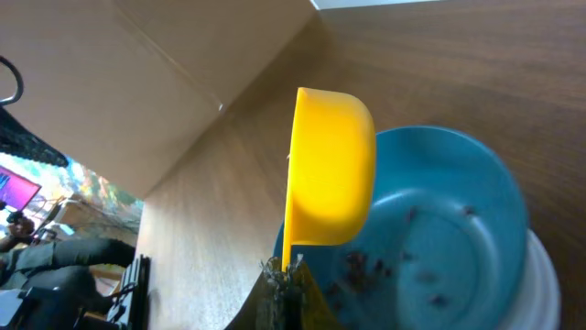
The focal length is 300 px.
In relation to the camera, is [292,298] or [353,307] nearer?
[292,298]

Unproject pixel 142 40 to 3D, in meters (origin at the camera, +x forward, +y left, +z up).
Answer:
(0.782, 0.392, 0.328)

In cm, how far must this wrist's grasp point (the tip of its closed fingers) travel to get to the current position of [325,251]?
17.3

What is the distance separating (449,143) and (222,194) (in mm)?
470

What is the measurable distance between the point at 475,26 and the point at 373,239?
0.336 m

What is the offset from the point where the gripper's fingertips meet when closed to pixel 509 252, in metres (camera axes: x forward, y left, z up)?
(0.049, -0.107, -0.008)

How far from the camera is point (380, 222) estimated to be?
0.859 feet

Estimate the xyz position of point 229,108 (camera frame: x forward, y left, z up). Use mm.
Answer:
(904, 186, 170)

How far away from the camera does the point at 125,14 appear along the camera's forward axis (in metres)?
0.749

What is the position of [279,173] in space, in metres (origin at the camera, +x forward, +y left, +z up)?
(0.499, 0.018, -0.015)

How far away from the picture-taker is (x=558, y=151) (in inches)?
9.42

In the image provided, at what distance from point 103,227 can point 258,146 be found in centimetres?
261.8

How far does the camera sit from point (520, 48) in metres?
0.325

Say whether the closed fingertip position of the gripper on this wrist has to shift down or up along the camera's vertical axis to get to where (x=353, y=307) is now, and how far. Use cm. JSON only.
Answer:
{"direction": "down", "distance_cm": 7.7}

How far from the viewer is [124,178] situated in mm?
909

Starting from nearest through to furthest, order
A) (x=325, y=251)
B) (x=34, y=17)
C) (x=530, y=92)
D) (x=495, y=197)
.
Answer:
(x=495, y=197) → (x=325, y=251) → (x=530, y=92) → (x=34, y=17)

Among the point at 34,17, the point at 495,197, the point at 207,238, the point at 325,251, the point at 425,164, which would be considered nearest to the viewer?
the point at 495,197

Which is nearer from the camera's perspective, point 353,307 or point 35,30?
point 353,307

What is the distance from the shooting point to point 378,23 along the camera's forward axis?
58.7 cm

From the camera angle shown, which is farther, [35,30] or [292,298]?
[35,30]

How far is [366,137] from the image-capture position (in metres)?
0.103

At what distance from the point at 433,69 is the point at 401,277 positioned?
29.8cm

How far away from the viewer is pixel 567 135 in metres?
0.243

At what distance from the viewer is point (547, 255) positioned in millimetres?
188

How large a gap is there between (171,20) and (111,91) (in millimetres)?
253

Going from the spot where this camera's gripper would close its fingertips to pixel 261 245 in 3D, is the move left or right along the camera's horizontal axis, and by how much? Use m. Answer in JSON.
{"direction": "left", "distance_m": 0.041}

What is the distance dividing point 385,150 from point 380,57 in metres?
0.329
